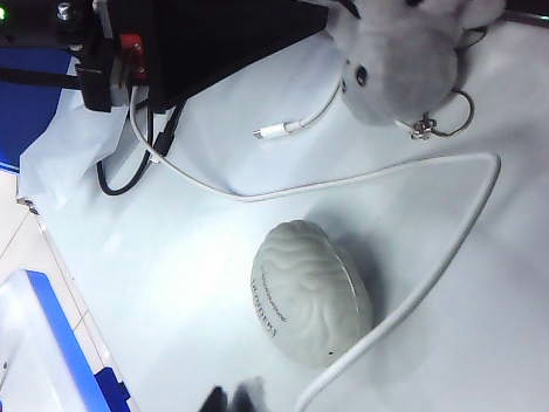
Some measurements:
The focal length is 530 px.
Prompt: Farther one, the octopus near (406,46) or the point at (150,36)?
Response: the octopus near (406,46)

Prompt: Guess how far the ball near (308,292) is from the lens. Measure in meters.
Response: approx. 0.243 m

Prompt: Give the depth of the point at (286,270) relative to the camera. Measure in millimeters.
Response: approx. 251 mm

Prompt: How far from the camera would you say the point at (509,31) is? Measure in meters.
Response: approx. 0.262 m

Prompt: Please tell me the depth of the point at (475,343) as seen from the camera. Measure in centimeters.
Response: approx. 23.9 cm

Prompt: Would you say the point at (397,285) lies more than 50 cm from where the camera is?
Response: no

